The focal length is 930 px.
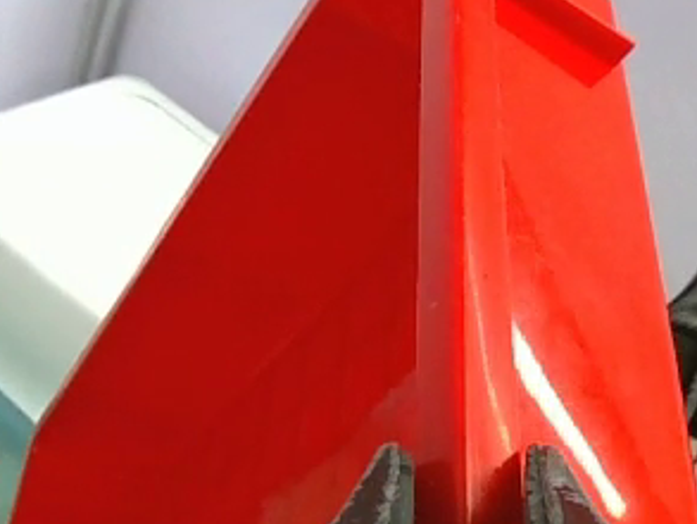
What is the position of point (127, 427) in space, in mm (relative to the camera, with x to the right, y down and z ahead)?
(-93, 71, 407)

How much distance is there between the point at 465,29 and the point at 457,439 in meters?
0.090

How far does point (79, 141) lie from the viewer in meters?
0.850

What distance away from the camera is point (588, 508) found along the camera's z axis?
108 millimetres

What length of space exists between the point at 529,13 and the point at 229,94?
29.05 inches

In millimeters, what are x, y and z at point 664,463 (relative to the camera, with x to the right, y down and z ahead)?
(63, 40, 178)

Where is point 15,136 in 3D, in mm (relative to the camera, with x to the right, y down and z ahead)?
(-273, -101, 824)

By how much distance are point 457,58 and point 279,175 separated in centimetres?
13.6

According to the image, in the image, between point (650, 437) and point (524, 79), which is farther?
point (524, 79)

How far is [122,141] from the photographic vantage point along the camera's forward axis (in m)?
0.875

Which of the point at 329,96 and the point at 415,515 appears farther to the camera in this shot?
the point at 329,96

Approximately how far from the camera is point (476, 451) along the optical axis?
12.7cm

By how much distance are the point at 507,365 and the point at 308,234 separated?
183mm

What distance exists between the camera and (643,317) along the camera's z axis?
202mm

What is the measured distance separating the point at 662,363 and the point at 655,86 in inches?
23.22

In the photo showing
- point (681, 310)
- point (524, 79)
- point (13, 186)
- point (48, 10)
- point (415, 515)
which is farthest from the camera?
point (48, 10)

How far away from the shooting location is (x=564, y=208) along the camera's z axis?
0.212m

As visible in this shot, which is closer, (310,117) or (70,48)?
(310,117)

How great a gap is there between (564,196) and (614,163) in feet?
0.086

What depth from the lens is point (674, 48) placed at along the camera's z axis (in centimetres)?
71.7

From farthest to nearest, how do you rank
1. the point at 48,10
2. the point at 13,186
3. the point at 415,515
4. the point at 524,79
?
the point at 48,10 > the point at 13,186 > the point at 524,79 > the point at 415,515

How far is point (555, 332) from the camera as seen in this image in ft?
0.615

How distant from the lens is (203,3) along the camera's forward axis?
93.7 centimetres
